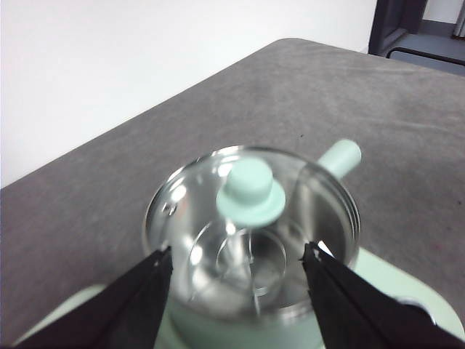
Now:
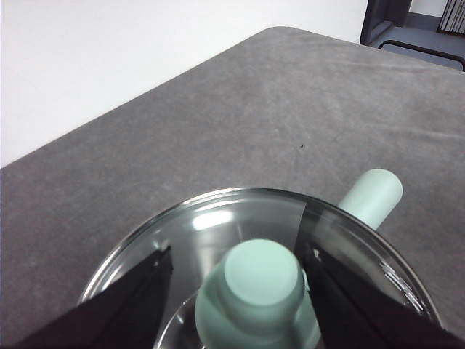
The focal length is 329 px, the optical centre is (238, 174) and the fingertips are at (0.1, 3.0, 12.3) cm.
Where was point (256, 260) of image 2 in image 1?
[249, 172]
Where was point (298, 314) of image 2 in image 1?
[271, 194]
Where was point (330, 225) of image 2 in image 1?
[303, 170]
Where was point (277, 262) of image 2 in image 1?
[260, 172]
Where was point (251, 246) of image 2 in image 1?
[244, 163]
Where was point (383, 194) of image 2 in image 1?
[346, 156]
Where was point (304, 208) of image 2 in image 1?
[287, 160]
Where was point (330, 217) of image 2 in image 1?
[302, 164]
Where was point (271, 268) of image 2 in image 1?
[257, 175]
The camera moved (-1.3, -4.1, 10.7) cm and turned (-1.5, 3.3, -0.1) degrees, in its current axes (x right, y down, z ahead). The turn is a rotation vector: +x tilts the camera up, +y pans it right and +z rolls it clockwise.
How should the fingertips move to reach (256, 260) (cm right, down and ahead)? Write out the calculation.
Match in image 1: (249, 172)
Lens distortion: small
Corrected for the turn = (249, 172) rotated by (1.5, -3.3, 0.1) degrees = (230, 163)
Disparity in y = 163 - 260 = -97 px
Pixels from centre = 163 - 174 = -11 px
Depth = (focal length · move down - pixels from centre · move ahead) / disparity = (329 · (-4.1) - (-11) · 10.7) / (-97) = (-1348.9 - (-117.7)) / (-97) = -1231.2 / (-97) = 12.7 cm
Right of the camera = (x - centre x) · depth / focal length = (256 - 238) · 12.7 / 329 = 0.7 cm
Down from the camera = (y - centre y) · depth / focal length = (260 - 174) · 12.7 / 329 = 3.3 cm
Offset = (right, down, depth) - fingertips = (0.7, 3.3, 12.7) - (0.1, 3.0, 12.3) = (0.6, 0.3, 0.4) cm
Between the fingers? yes
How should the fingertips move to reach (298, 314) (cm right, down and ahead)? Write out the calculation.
Match in image 1: (271, 194)
Lens distortion: small
Corrected for the turn = (271, 194) rotated by (1.5, -3.3, 0.1) degrees = (252, 185)
Disparity in y = 185 - 314 = -129 px
Pixels from centre = 185 - 174 = 11 px
Depth = (focal length · move down - pixels from centre · move ahead) / disparity = (329 · (-4.1) - 11 · 10.7) / (-129) = (-1348.9 - 117.7) / (-129) = -1466.6 / (-129) = 11.4 cm
Right of the camera = (x - centre x) · depth / focal length = (298 - 238) · 11.4 / 329 = 2.1 cm
Down from the camera = (y - centre y) · depth / focal length = (314 - 174) · 11.4 / 329 = 4.9 cm
Offset = (right, down, depth) - fingertips = (2.1, 4.9, 11.4) - (0.1, 3.0, 12.3) = (2.0, 1.9, -0.9) cm
Between the fingers? maybe
